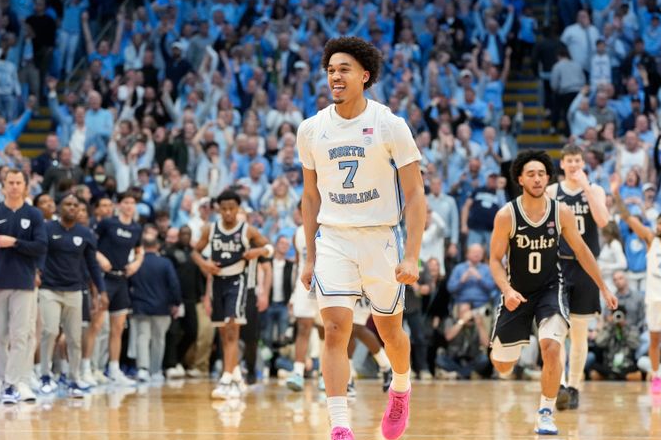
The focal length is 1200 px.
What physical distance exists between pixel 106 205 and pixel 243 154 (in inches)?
192

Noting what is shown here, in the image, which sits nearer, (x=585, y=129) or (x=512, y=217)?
(x=512, y=217)

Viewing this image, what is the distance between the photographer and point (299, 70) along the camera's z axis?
21923 millimetres

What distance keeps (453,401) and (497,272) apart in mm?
3646

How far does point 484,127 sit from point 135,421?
39.7 ft

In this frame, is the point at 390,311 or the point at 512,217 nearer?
the point at 390,311

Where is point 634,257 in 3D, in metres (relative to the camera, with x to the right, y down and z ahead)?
(4.54, 0.56, 17.91)

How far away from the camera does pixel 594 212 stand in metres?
11.1

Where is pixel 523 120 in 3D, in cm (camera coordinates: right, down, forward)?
(366, -189, 2274)

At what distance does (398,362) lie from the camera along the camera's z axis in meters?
7.52

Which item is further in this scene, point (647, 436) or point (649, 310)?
point (649, 310)

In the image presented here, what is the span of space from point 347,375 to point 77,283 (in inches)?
283

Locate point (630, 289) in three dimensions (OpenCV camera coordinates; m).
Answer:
(4.35, 1.01, 17.41)

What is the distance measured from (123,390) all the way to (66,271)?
5.70 feet

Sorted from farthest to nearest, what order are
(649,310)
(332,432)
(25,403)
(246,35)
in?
(246,35), (649,310), (25,403), (332,432)

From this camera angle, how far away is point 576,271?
11.1 m

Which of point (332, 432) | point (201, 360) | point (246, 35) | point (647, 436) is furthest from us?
point (246, 35)

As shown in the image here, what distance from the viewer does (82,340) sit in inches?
598

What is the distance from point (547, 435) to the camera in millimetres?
8888

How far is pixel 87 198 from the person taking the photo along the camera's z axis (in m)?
15.1

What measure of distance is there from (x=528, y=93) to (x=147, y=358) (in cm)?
1034

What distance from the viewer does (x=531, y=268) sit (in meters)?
9.34

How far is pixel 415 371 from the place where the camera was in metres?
17.6
